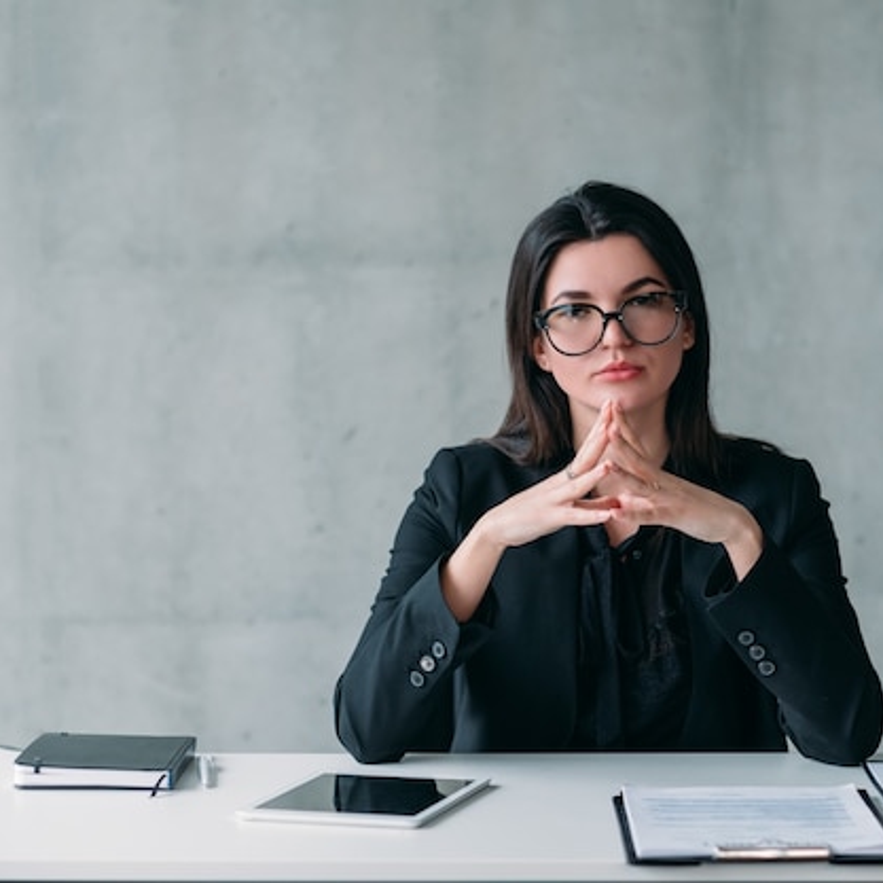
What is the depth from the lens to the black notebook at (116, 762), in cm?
199.6
